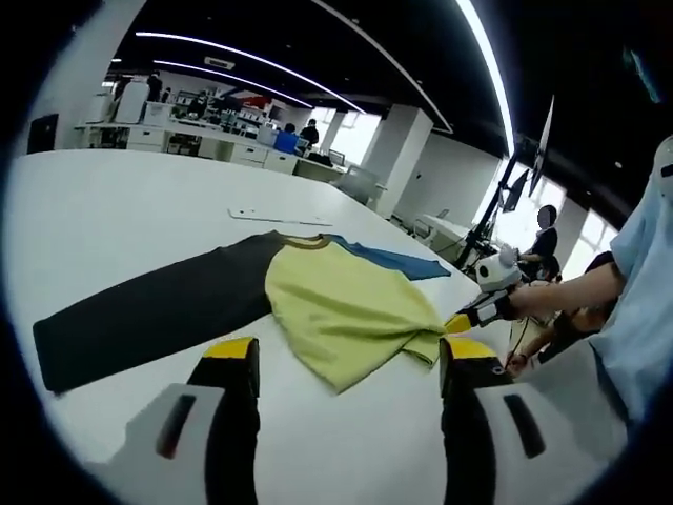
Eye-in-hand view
Operator: How far does the camera sit from the shirt at [337, 305]?
Robot: 1.0 feet
Operator: Which one is closer to the lens, the point at [398, 187] or the point at [376, 337], in this image?
Robot: the point at [376, 337]
Operator: What's the spatial distance between the point at [314, 249] and the shirt at [337, 305]?
Robot: 0.6 feet
